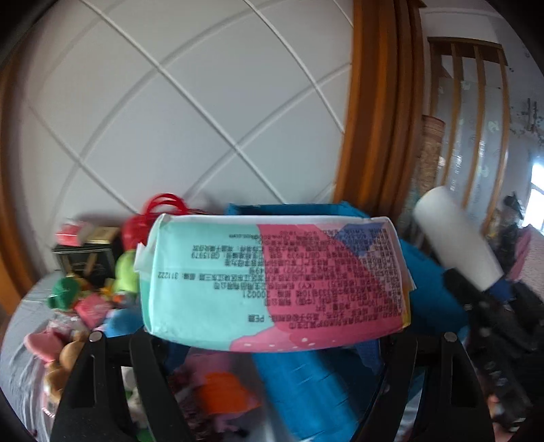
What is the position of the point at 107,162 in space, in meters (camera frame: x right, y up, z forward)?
(-0.544, 0.218, 0.509)

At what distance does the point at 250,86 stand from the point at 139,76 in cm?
41.7

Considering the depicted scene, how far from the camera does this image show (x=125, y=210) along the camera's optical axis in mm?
618

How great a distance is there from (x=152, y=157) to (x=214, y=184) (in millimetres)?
268

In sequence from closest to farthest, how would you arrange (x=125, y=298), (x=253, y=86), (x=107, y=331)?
1. (x=107, y=331)
2. (x=125, y=298)
3. (x=253, y=86)

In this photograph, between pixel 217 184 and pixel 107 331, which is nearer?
pixel 107 331

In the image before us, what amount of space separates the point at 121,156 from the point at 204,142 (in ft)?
1.01

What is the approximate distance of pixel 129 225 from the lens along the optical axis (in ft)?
1.74

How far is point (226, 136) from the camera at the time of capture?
718mm

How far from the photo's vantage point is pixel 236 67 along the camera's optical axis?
1.957 feet

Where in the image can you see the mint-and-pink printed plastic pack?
[272, 286]

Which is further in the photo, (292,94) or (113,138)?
(292,94)

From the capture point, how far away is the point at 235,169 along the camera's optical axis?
0.80 m

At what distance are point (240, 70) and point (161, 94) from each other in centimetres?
30.4

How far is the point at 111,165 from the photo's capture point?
20.62 inches

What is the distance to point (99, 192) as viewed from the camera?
532 millimetres

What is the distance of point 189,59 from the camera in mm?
501

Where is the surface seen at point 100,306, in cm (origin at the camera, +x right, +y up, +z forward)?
(-42.2, -19.6, 35.9)
